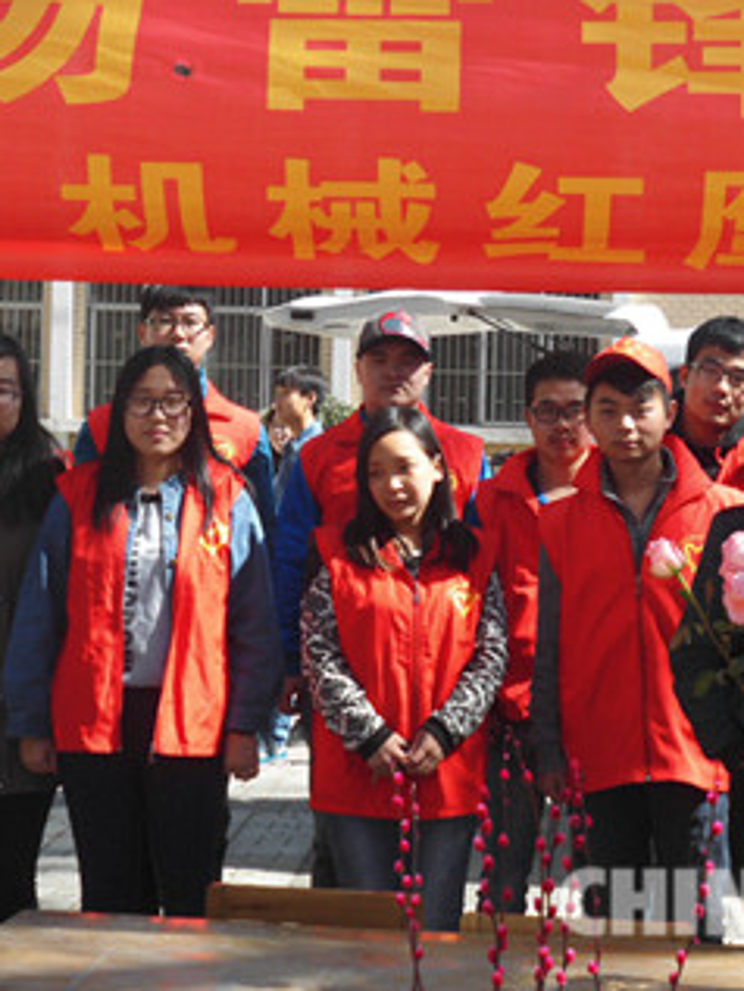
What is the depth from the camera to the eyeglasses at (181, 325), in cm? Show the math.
Edges: (139, 332), (214, 325)
Actual size parallel to the image plane ≈ 17.7 cm
Size in pixels = sqrt((214 - 139)^2 + (332 - 325)^2) = 75 px
Focal length ≈ 2210 px
Distance from the camera = focal length * actual size / size in pixels = 2210 * 17.7 / 75 = 521.6 cm
